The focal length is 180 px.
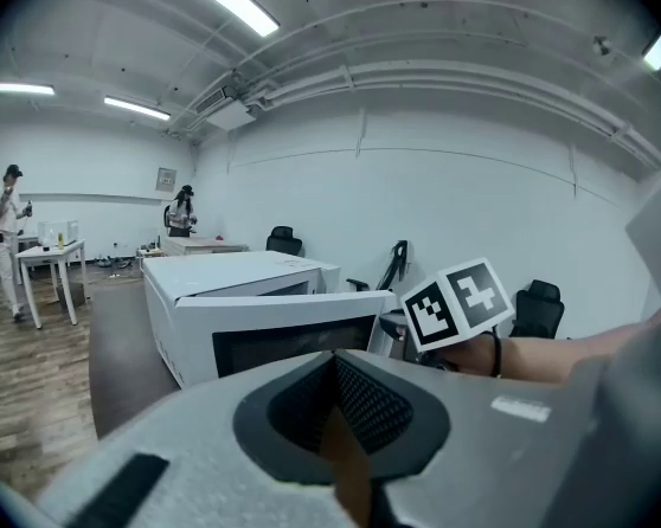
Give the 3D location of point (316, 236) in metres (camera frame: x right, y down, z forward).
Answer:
(-0.169, -0.350, 2.216)

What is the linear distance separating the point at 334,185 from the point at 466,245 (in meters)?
1.57

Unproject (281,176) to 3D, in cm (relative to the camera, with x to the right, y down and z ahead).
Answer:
(-70.6, -126.6, 239.4)

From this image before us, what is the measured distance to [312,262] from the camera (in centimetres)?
56.2

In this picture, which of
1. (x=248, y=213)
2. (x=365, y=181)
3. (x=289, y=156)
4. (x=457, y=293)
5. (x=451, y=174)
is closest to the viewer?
(x=457, y=293)

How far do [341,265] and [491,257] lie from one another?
1.58 m

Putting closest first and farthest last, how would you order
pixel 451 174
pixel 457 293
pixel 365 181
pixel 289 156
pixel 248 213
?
pixel 457 293
pixel 451 174
pixel 365 181
pixel 289 156
pixel 248 213

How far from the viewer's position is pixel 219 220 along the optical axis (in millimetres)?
3148

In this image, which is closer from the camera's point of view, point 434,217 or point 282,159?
point 434,217

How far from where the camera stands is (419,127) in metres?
1.55

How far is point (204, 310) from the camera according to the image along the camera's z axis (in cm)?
18.3

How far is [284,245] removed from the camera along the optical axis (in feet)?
7.05

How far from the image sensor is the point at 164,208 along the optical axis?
3255 millimetres

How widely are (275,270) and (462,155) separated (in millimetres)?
2077

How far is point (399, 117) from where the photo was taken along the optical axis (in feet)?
5.33

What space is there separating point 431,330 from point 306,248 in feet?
7.23

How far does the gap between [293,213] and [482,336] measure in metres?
2.43

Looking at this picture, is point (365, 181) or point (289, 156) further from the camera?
point (289, 156)

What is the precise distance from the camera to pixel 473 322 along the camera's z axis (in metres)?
0.12

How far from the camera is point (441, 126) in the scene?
144.7 centimetres

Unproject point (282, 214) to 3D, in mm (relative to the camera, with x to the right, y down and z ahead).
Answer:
(-676, -699, 2434)

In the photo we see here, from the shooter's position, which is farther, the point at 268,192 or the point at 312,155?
the point at 268,192

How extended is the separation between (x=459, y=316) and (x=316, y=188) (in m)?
2.28
